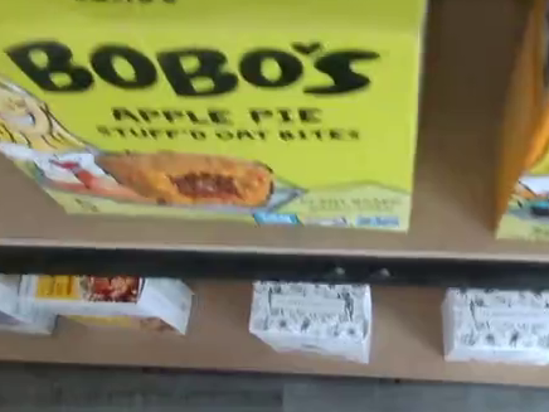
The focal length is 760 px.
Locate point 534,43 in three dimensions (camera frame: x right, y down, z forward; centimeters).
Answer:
(8.1, -5.1, 23.3)

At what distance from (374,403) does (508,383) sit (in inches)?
7.07

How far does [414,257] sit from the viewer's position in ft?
1.09

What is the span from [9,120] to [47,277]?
60.8 cm

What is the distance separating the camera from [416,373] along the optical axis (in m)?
0.95

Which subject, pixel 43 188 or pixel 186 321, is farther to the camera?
pixel 186 321

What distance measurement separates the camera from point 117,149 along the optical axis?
0.883ft

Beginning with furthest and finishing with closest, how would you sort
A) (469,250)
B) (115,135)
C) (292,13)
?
(469,250) → (115,135) → (292,13)

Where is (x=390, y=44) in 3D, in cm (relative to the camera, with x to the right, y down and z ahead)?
(3.0, -4.1, 19.2)

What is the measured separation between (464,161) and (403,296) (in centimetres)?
66.7

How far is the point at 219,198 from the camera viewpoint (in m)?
0.31

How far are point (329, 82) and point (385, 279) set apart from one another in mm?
167

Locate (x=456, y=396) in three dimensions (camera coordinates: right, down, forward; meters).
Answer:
(0.240, 0.250, 0.999)

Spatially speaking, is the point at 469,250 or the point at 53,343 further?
the point at 53,343

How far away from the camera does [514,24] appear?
0.35 metres

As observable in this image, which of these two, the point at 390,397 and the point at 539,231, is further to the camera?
the point at 390,397

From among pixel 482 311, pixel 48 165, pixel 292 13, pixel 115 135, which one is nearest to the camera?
pixel 292 13

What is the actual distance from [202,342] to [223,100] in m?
0.81

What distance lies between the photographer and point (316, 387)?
1.03 m

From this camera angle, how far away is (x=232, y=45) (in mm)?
200

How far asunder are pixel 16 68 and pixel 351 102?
0.10 metres

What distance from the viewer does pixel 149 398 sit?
106.4 centimetres

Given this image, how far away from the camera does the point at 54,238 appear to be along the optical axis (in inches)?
13.89
